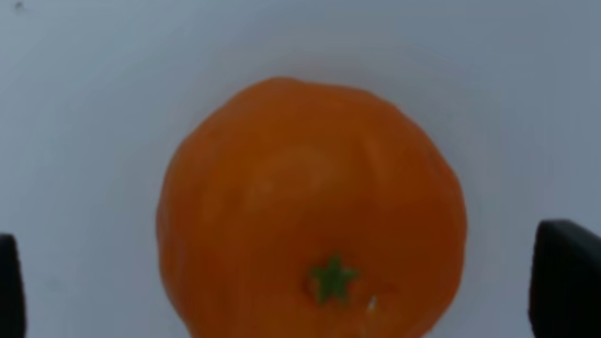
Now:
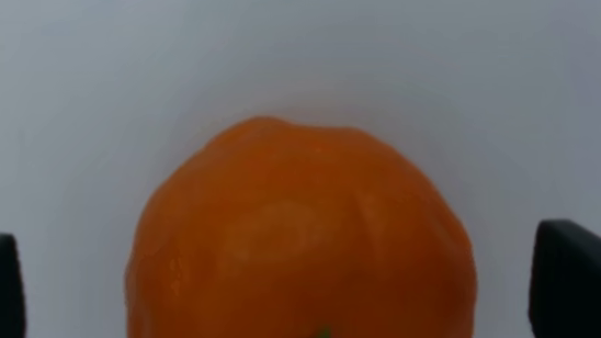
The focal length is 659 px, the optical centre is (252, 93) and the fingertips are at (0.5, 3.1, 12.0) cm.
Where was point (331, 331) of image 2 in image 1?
[341, 257]
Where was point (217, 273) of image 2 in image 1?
[244, 205]
